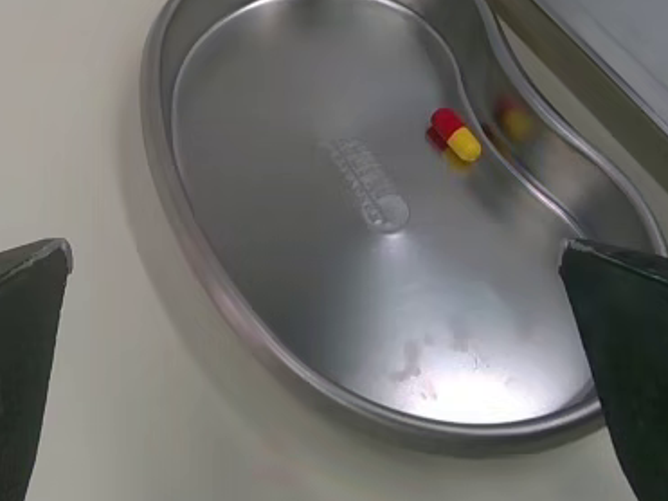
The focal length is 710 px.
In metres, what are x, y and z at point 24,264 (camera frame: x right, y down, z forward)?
(-0.037, 0.002, 0.081)

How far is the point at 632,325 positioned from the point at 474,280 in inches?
4.31

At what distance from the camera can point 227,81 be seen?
0.716 feet

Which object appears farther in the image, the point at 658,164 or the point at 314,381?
the point at 658,164

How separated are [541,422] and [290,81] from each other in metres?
0.126

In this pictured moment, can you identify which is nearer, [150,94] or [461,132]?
[150,94]

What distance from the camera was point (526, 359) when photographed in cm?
18.6

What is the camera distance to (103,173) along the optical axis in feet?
0.659

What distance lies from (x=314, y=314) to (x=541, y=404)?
0.193 ft

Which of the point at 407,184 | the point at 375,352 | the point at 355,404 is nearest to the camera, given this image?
the point at 355,404

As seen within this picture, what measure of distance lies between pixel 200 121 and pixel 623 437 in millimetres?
151

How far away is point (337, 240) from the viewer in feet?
0.653

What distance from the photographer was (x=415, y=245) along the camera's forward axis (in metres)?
0.202

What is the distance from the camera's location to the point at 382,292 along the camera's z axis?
192mm

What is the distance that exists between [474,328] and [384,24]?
0.111 meters

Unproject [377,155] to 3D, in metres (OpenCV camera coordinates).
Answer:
(0.013, -0.029, 0.215)

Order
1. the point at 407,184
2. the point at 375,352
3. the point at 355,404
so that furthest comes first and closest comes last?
the point at 407,184, the point at 375,352, the point at 355,404

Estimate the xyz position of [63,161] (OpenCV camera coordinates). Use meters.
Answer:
(-0.080, -0.026, 0.201)

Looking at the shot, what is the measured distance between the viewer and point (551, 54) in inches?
9.45

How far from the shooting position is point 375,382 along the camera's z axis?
17.8cm

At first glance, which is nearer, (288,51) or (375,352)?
(375,352)

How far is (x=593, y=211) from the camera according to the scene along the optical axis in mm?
203

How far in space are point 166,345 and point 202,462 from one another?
30mm
